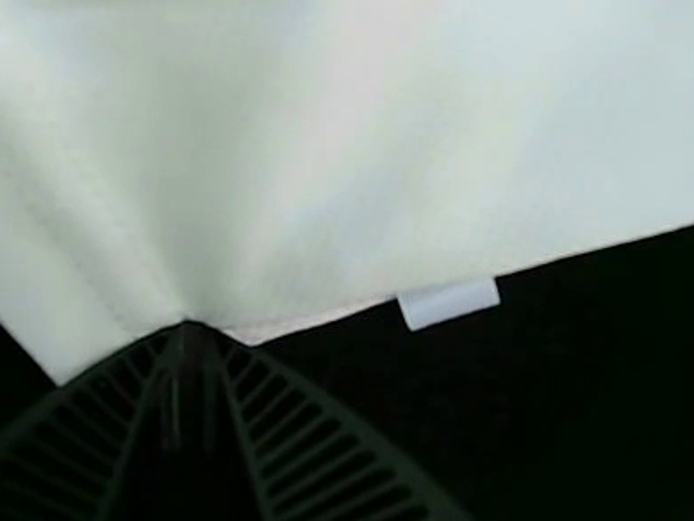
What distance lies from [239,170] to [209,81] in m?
0.017

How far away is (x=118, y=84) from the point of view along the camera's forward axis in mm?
135

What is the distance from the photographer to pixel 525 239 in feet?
0.519

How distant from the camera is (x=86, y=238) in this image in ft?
0.462

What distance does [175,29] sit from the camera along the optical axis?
13.5cm

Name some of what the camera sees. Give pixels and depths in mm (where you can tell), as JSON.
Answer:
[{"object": "white shirt", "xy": [304, 61], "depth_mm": 140}, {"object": "small white tag", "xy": [448, 305]}]

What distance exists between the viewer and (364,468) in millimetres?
105

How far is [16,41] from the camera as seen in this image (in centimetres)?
12.8

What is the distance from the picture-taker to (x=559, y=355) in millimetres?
154

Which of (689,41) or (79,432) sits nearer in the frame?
(79,432)

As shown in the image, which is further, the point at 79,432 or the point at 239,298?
the point at 239,298

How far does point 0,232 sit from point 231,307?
43mm

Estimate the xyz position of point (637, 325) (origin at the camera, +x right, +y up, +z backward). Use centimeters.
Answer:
(5.2, -1.2, -15.5)

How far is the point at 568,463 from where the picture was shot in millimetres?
160

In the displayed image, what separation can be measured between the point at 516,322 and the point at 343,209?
0.038m

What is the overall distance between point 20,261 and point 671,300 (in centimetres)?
11.7

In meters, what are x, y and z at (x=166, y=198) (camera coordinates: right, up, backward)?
(-0.032, 0.011, -0.143)
